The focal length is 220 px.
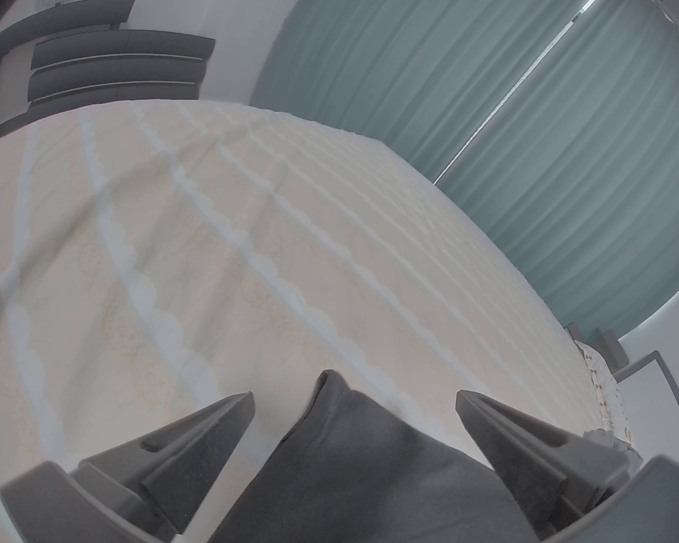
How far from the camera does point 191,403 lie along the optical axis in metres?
0.079

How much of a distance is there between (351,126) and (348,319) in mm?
1481

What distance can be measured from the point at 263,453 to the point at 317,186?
0.926ft

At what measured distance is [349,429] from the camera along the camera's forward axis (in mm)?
102

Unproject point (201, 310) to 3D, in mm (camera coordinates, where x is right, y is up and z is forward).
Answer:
(-77, -20, 111)

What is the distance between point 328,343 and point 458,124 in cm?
134.7

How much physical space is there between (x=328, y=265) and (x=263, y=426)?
12.9cm

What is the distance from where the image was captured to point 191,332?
0.100 m

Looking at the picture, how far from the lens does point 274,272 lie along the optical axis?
15.4cm

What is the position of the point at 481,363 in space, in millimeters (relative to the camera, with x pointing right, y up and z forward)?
(160, -101, 206)

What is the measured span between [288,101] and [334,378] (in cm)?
193.0

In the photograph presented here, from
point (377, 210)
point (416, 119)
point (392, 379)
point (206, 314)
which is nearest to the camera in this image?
point (206, 314)

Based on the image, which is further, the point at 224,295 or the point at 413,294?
the point at 413,294

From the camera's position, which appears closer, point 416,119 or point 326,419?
point 326,419

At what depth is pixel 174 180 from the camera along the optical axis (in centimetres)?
16.2

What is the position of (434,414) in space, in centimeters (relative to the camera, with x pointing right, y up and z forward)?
(7.0, -10.5, 13.5)

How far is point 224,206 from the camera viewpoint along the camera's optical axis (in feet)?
0.566

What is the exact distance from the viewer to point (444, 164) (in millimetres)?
1100

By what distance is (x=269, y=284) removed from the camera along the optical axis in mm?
145

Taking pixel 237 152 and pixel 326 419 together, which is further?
pixel 237 152

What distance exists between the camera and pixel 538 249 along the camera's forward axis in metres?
0.974

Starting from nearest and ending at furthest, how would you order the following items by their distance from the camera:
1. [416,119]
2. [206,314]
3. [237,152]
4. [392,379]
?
[206,314] < [392,379] < [237,152] < [416,119]

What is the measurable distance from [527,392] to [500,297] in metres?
0.222
